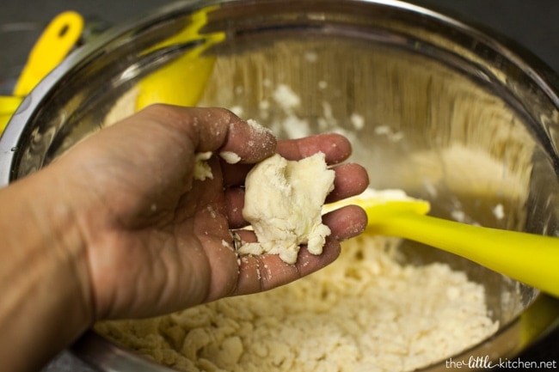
The yellow utensil handle at (50, 50) has a width of 2.5cm.
In camera coordinates, the crumbly dough at (287, 205) has a depth of 53.1cm.
The real width of the crumbly dough at (287, 205) is roughly 5.5cm.
